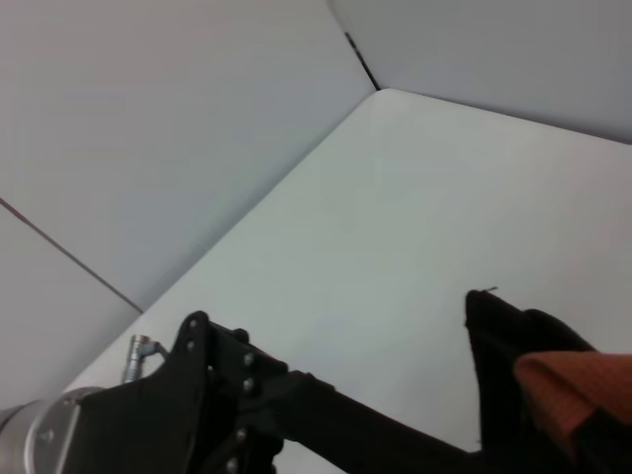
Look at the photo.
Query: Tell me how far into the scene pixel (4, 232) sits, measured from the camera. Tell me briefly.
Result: 24.3 inches.
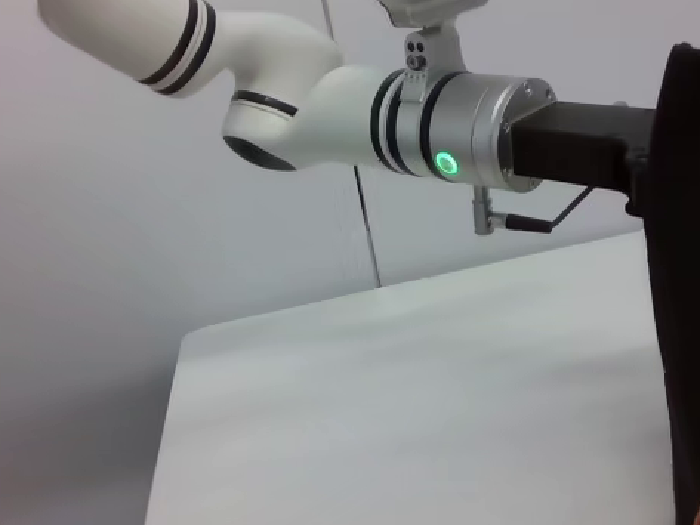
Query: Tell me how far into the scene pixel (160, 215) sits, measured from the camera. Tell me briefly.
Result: 32.4 inches.
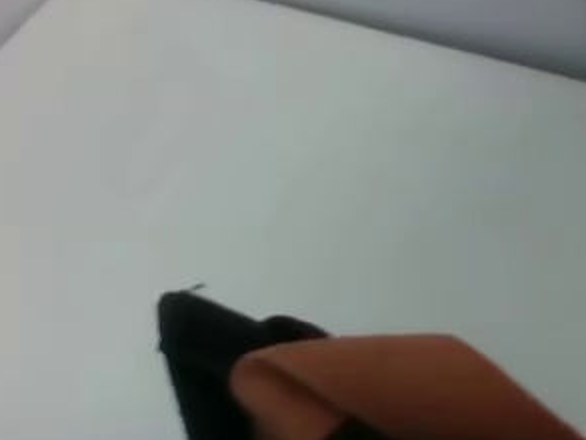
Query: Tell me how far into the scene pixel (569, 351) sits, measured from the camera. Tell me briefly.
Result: 18.2 inches.
